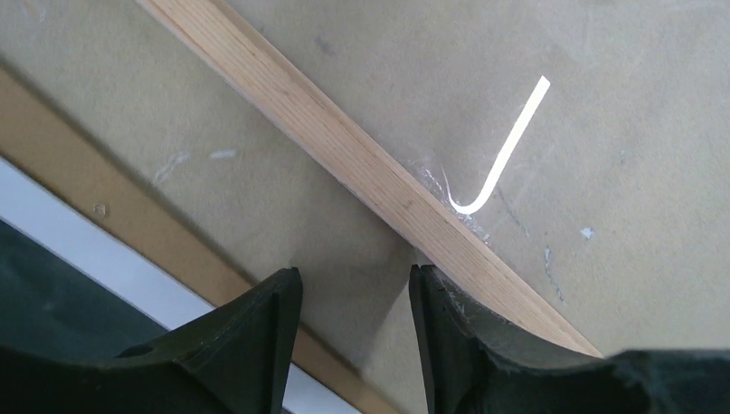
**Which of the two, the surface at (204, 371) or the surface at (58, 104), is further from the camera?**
surface at (58, 104)

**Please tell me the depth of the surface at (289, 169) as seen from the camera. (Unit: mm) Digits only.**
144

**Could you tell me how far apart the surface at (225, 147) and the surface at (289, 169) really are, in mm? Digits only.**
23

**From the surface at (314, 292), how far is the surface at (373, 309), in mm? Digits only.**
25

